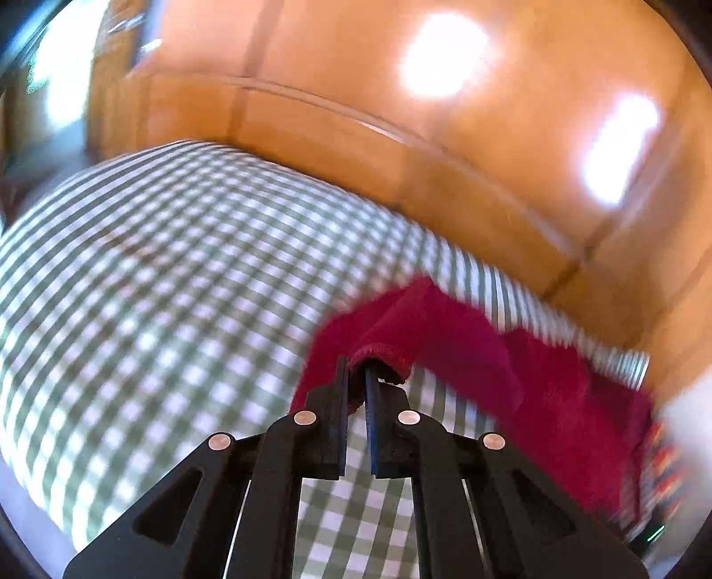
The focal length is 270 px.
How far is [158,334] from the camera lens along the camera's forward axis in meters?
0.20

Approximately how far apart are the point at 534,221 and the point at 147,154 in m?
0.73

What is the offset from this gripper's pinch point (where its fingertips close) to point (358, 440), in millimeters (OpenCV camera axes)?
(2, 84, 78)

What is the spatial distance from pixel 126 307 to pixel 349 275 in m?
0.25

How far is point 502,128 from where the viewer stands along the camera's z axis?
1.114 ft

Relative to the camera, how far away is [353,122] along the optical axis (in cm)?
41.0

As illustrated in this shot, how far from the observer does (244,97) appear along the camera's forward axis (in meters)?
0.41

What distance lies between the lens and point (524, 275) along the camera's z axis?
0.50m

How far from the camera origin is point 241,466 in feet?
0.20

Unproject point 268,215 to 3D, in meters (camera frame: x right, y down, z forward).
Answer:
(-0.118, -0.110, 0.342)

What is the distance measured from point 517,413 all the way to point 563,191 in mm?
391

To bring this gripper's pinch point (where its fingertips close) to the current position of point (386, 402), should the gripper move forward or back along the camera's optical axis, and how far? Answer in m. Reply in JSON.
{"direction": "back", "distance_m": 0.041}

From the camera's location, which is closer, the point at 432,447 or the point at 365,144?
the point at 432,447

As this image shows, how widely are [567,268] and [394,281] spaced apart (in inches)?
16.07

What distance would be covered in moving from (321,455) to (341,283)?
25.5cm

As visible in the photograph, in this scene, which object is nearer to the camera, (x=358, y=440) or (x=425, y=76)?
(x=358, y=440)

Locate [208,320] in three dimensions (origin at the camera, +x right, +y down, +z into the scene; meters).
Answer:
(-0.136, 0.021, 0.226)

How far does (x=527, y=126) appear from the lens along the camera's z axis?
1.049ft

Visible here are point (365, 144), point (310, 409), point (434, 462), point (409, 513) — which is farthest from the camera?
point (365, 144)

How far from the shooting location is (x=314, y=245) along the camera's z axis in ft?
1.11

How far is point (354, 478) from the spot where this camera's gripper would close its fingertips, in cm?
12.3

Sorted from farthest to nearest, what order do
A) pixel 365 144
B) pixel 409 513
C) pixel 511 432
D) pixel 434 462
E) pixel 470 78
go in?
pixel 365 144 > pixel 470 78 > pixel 511 432 > pixel 409 513 > pixel 434 462

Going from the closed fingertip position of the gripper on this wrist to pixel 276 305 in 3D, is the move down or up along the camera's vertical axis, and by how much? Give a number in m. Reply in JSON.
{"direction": "up", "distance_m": 0.027}

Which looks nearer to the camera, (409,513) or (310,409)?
(310,409)

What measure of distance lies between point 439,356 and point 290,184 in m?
0.33

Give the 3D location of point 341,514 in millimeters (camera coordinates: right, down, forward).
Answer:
(-11, 165, 162)

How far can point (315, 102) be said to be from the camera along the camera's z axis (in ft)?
1.30
